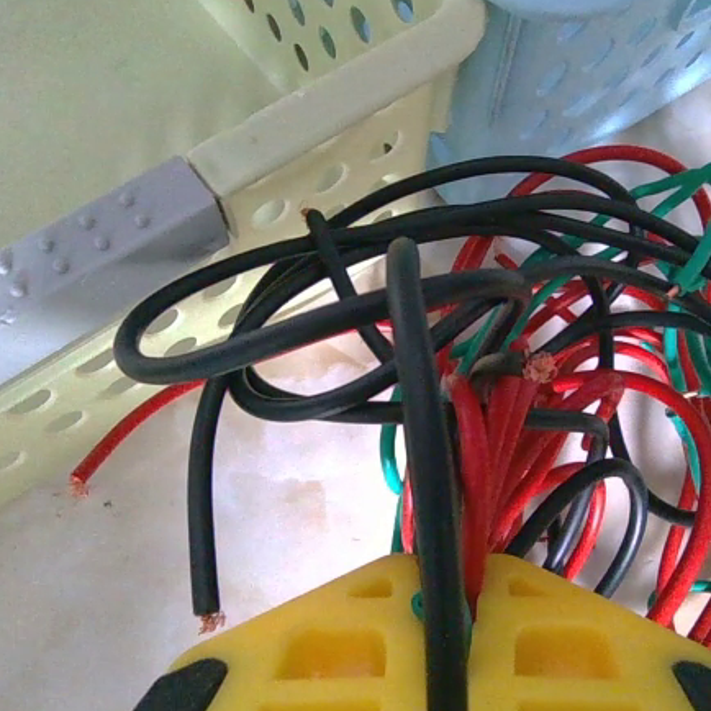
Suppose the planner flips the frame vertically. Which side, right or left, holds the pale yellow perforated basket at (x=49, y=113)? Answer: Left.
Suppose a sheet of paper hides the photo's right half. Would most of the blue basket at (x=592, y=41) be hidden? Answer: Yes.
